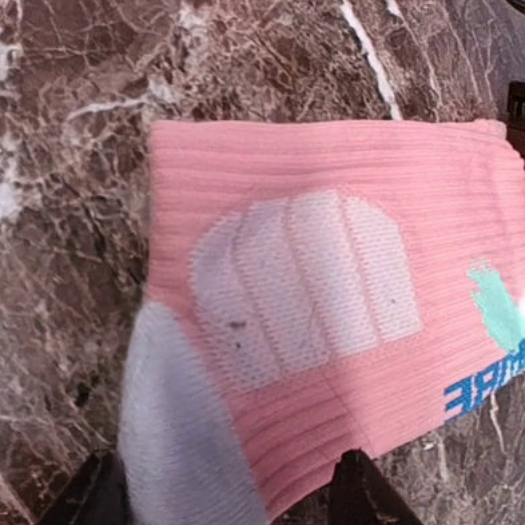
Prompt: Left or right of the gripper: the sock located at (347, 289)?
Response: right

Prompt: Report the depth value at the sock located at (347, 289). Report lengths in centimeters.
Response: It's roughly 10.7 centimetres from the lens.

